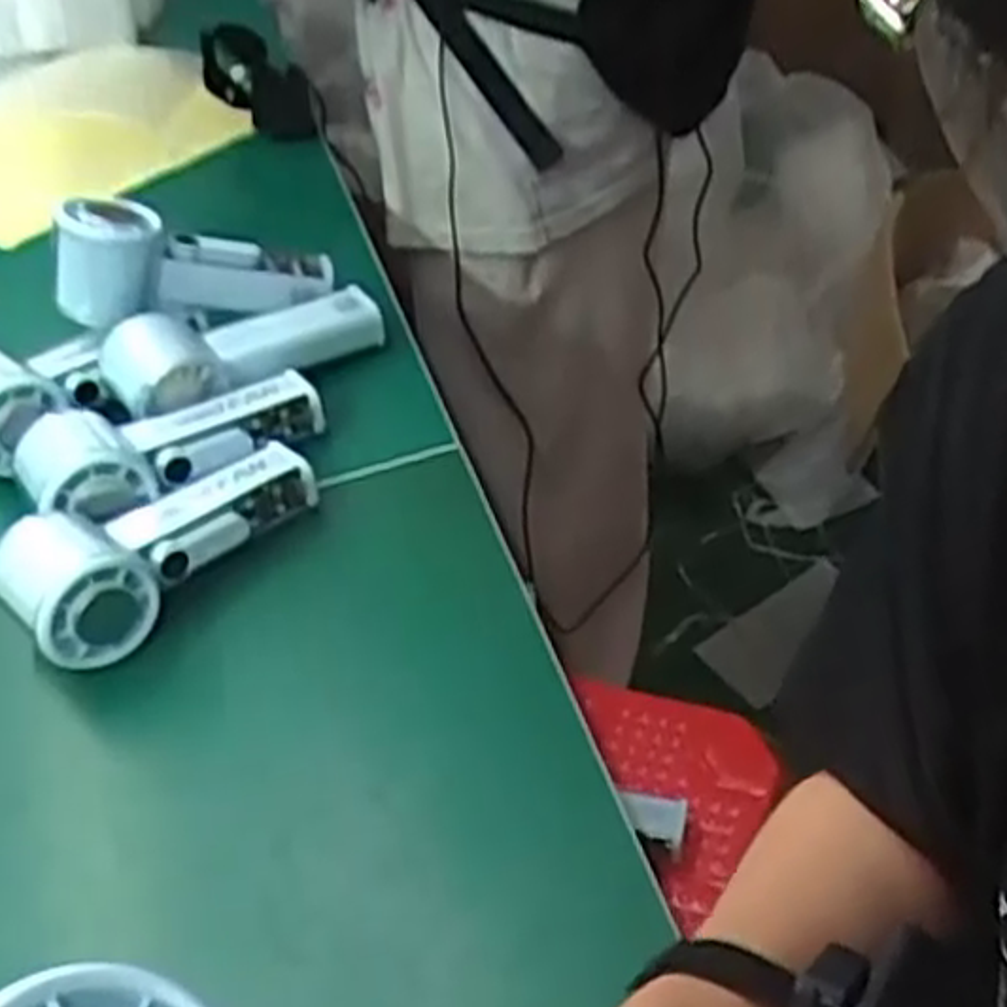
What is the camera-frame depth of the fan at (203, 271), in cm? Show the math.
Edge pixels: (56, 266), (334, 266)
Actual size across the view ≈ 15.9 cm
Size in pixels = 334 - 56 = 278 px
Focal length ≈ 1250 px
Depth = focal length * actual size / size in pixels = 1250 * 15.9 / 278 = 71.5 cm
